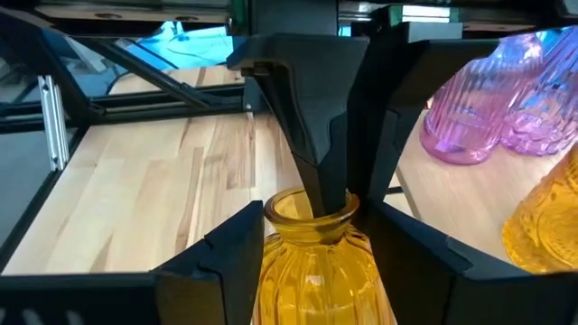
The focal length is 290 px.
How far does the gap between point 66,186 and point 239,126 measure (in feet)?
0.94

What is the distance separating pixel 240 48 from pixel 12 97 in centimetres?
296.7

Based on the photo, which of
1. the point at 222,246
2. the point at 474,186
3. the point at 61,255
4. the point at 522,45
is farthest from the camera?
the point at 61,255

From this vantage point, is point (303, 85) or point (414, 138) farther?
point (414, 138)

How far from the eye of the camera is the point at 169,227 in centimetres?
39.6

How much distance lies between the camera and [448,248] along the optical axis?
0.224ft

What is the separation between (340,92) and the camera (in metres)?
0.08

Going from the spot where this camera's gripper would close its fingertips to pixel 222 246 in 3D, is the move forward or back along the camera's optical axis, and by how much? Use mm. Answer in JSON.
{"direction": "back", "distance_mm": 39}

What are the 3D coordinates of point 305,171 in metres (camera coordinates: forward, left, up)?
(0.101, -0.004, -0.003)

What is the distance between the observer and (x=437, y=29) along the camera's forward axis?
0.09 metres

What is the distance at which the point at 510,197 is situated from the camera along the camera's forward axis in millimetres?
232

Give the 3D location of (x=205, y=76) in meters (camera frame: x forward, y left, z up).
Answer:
(0.649, 0.199, 0.194)

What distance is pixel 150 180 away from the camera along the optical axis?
0.46 metres

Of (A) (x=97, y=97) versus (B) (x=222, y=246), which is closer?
(B) (x=222, y=246)

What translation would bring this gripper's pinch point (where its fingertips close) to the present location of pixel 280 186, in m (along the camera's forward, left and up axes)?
(0.327, 0.032, -0.015)

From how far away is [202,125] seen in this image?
21.18 inches

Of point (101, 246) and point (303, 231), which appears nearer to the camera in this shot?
point (303, 231)

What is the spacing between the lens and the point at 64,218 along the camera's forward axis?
41.4cm

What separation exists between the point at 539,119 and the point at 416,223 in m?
0.23

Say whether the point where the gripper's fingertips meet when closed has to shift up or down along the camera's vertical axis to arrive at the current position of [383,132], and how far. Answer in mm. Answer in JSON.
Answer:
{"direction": "up", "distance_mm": 29}

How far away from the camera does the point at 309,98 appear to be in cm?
8.3

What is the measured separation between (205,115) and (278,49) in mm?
516

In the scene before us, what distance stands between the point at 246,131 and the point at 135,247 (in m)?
0.25

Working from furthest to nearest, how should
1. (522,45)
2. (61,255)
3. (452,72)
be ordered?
(61,255)
(522,45)
(452,72)

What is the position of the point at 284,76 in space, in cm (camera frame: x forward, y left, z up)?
(8.0, 0.3, 2.4)

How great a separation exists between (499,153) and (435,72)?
227 mm

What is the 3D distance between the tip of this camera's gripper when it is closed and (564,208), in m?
0.14
